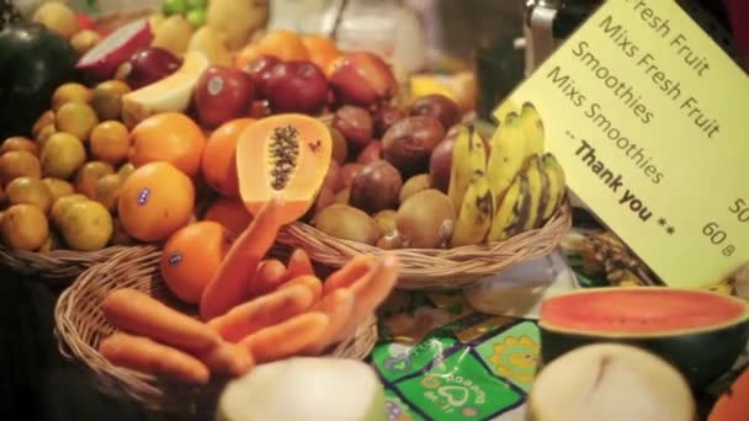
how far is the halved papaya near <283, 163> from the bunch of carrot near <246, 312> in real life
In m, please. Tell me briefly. Just about 0.24 m.
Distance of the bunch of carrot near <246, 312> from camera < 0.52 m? no
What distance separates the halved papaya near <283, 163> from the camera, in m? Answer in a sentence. The camera is 1.41 m from the halved papaya near <283, 163>.
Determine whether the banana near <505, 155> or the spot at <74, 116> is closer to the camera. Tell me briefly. Going with the banana near <505, 155>.
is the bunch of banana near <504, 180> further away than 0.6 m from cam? yes
